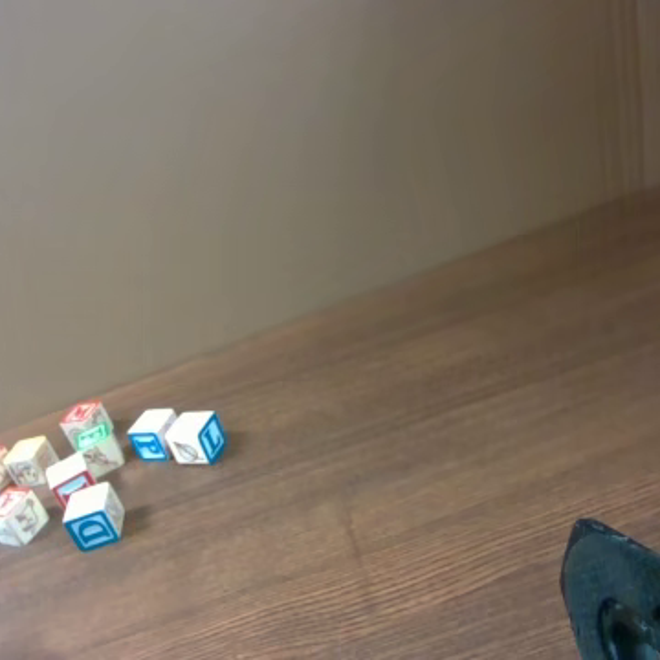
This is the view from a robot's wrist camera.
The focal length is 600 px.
How far am I from the blue-edged cube near (92, 519), measured at the fingertips in mm?
344 millimeters
To get my fingers lined up with the red-faced cube near (68, 475), which way and how far do I move sideways in mm?
160 millimeters left
if the hand moves 390 millimeters straight ahead, does it still fall short of the red-faced cube near (68, 475)
No
